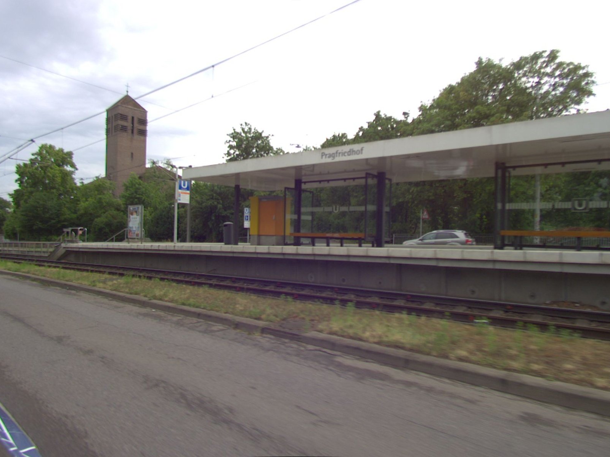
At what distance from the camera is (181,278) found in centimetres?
1367

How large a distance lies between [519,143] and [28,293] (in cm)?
1299

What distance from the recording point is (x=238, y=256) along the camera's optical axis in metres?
13.1

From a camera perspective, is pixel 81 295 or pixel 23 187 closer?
pixel 81 295

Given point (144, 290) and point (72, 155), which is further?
point (72, 155)

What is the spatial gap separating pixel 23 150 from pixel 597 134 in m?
27.0

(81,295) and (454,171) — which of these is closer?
(81,295)

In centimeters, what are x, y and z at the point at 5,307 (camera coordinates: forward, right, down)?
(804, -641, 166)

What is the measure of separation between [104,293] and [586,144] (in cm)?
1172

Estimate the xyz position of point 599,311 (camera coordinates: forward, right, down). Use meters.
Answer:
(7.20, 5.49, 1.50)

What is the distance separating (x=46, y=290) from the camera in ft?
35.8

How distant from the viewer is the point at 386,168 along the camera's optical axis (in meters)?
11.8

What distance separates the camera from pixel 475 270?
890 cm

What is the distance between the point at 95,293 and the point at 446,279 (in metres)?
8.83

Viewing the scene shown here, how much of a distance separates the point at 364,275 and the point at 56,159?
8381cm

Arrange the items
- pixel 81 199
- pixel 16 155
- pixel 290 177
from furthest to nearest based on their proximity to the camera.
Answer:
pixel 81 199
pixel 16 155
pixel 290 177

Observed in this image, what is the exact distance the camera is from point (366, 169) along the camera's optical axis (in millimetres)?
12170

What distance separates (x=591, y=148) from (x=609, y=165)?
2.74m

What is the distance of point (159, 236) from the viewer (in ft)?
166

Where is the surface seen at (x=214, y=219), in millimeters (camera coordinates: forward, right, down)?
(43821, -10483, -955)

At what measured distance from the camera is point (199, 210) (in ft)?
144

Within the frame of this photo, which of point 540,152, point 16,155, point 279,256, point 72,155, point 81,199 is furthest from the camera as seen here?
point 72,155

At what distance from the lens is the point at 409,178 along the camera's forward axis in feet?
44.9
